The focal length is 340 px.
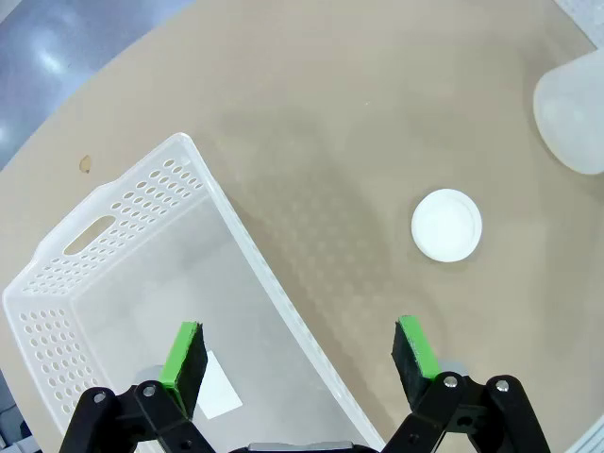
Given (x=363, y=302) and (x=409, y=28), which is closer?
(x=363, y=302)

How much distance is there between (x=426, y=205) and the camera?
0.788 ft

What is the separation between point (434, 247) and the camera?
236 millimetres

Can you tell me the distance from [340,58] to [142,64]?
7.82 inches

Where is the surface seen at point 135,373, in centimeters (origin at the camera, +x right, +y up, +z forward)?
(-14.4, -12.3, 25.8)

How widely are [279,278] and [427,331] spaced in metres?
0.12

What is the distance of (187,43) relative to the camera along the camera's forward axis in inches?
11.46

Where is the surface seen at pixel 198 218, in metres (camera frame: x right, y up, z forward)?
(-0.082, 0.011, 0.267)

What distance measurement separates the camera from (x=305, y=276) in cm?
25.3

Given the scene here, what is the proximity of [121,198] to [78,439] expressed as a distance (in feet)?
0.55

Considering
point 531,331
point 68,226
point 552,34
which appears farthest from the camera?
point 552,34

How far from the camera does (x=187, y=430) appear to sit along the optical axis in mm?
77

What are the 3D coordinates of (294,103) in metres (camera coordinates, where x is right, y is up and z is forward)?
(-0.005, 0.107, 0.270)

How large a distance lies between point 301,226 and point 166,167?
0.354ft

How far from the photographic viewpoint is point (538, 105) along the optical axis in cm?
24.6

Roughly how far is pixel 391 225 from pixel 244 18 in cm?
24.2

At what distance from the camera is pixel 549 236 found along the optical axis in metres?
0.23

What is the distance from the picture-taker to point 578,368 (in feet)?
0.71

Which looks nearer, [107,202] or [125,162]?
[107,202]

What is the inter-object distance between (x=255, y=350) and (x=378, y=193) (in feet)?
0.50

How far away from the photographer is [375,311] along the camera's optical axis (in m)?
0.24

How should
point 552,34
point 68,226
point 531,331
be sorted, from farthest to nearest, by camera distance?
point 552,34 → point 531,331 → point 68,226
